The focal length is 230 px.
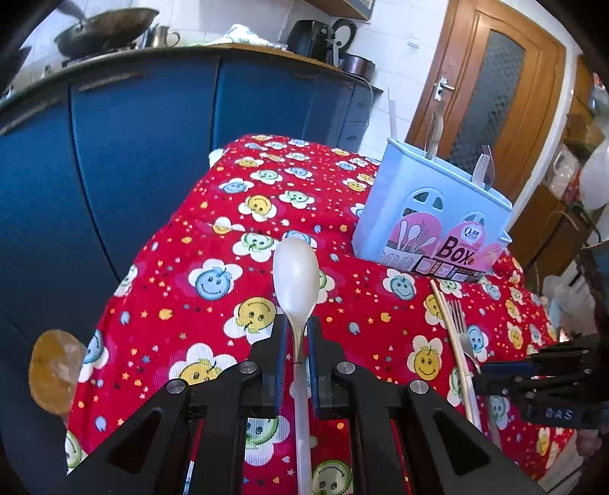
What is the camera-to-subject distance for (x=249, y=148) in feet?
1.155

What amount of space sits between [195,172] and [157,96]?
26.9 cm

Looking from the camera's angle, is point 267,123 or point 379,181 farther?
point 267,123

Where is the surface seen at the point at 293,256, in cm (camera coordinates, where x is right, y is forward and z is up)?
(-0.3, 13.9, 0.3)

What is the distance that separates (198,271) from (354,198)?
22.1 cm

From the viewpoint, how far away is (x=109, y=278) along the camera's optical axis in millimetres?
514

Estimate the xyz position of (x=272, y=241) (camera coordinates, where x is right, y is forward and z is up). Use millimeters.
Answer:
(-24, 211, 17)

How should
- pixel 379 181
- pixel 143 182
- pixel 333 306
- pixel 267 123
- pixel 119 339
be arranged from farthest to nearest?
pixel 267 123, pixel 143 182, pixel 379 181, pixel 333 306, pixel 119 339

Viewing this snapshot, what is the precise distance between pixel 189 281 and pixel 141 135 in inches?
18.64

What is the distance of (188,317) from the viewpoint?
142 millimetres

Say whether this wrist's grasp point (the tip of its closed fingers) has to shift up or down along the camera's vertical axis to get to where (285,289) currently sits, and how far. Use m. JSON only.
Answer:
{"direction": "up", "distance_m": 0.019}

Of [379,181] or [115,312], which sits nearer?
[115,312]

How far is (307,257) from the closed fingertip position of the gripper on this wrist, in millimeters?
38

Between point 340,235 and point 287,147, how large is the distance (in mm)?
233

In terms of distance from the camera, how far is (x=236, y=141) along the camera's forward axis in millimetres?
417

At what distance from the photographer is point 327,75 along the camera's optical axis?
0.763m

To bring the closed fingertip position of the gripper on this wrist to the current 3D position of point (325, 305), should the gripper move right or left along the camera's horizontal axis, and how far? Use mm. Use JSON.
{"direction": "right", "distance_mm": 20}

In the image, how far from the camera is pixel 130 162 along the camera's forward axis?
0.410 metres

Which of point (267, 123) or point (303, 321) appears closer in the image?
point (303, 321)

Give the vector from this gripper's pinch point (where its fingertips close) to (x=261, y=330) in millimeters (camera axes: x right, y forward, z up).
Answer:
(-25, 18, -11)

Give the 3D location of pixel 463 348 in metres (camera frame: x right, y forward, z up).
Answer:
(0.147, 0.163, -0.078)

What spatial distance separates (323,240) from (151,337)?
187mm

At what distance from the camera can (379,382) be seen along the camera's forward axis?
2.76 inches

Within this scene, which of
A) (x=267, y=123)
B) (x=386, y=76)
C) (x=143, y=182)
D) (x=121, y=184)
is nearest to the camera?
(x=121, y=184)

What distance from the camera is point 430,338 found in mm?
166

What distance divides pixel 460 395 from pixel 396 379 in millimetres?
64

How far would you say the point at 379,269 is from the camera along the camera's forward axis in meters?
0.213
